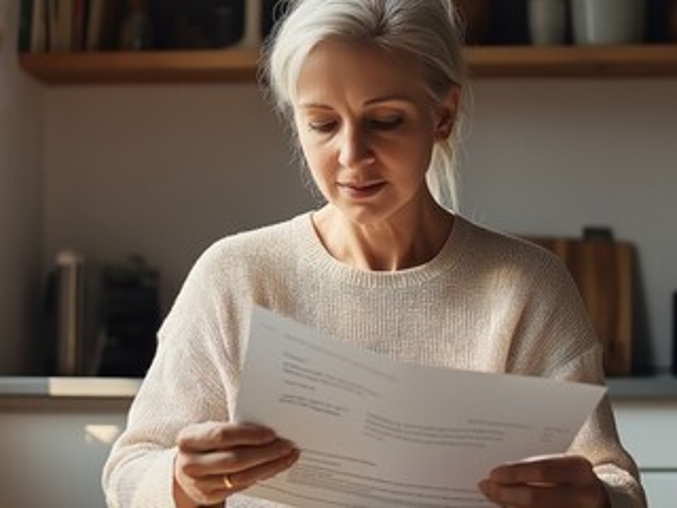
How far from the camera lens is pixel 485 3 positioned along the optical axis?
3.45m

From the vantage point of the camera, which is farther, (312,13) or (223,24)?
(223,24)

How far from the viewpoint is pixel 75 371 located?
331 cm

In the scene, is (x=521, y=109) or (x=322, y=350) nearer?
(x=322, y=350)

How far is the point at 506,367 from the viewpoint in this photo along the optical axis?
1.64 meters

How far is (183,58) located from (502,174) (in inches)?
25.7

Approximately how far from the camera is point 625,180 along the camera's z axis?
11.6 feet

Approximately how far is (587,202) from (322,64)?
2.10m

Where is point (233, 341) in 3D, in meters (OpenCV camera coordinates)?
(-0.09, 0.08, 1.63)

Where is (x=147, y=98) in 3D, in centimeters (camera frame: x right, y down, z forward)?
(-37, -30, 361)

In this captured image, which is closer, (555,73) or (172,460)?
(172,460)

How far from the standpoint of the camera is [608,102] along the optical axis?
11.6 feet

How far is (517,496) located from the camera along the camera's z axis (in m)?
1.40

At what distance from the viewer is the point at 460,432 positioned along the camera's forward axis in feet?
4.53

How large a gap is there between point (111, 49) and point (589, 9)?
0.90 m

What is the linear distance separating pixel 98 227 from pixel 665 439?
1225mm

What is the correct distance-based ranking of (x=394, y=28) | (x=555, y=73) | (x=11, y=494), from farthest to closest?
(x=555, y=73) > (x=11, y=494) > (x=394, y=28)

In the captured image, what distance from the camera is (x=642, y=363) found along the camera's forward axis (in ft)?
11.5

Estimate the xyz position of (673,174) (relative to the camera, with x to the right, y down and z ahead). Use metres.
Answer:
(0.64, -0.15, 3.53)

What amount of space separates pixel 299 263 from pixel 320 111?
0.66 ft

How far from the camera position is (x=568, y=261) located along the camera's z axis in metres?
3.44

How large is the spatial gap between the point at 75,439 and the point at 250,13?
955 millimetres

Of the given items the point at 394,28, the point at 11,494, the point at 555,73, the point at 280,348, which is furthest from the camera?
the point at 555,73
